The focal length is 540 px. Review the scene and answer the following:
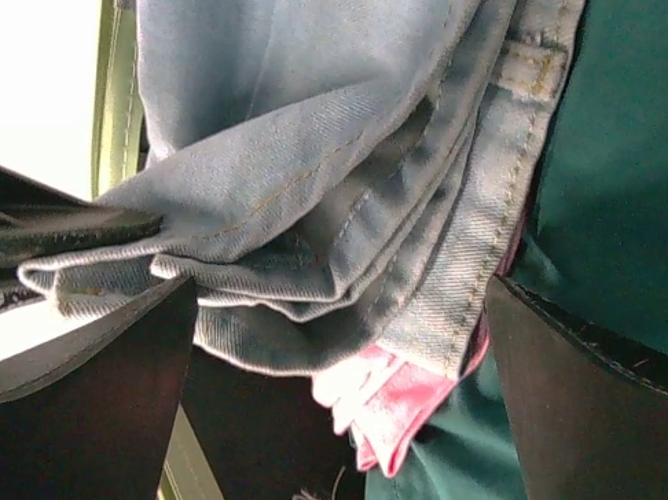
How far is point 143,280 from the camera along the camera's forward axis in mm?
164

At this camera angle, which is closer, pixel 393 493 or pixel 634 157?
pixel 634 157

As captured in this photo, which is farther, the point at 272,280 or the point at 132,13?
the point at 132,13

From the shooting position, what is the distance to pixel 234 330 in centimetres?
16.4

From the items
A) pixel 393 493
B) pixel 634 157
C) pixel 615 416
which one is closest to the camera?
pixel 615 416

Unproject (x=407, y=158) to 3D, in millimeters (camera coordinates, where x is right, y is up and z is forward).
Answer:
(20, 25, 146)

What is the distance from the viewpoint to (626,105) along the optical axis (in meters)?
0.120

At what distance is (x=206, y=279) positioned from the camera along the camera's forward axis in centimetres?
15.7

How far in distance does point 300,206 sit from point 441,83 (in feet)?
0.166

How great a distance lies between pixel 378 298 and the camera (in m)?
0.165

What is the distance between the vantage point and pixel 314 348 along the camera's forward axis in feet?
0.559

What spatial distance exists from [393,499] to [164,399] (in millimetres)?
96

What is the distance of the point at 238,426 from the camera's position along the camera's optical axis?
0.881ft

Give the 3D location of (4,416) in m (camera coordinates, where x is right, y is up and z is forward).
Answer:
(-0.041, -0.021, 0.069)

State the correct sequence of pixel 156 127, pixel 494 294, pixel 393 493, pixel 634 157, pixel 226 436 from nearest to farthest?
pixel 634 157 < pixel 494 294 < pixel 393 493 < pixel 156 127 < pixel 226 436

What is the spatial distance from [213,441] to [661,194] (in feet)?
0.733

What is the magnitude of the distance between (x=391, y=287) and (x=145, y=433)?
0.255ft

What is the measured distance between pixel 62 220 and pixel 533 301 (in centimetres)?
13.8

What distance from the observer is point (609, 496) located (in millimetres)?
82

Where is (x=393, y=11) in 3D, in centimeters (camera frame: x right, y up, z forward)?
(1.7, 7.0, 15.2)

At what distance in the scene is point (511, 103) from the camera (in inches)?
5.21

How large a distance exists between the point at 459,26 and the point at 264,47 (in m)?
0.108

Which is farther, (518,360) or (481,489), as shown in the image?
(481,489)
